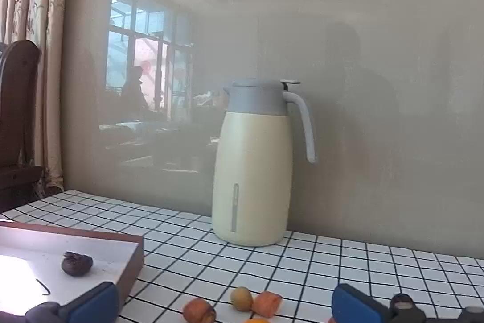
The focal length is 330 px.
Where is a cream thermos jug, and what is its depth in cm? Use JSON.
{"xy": [253, 163], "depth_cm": 50.8}
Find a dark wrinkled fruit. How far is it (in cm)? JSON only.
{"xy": [75, 263], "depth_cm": 39.8}
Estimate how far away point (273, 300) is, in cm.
35.7
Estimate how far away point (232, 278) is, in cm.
44.5
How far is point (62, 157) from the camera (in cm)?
82.8
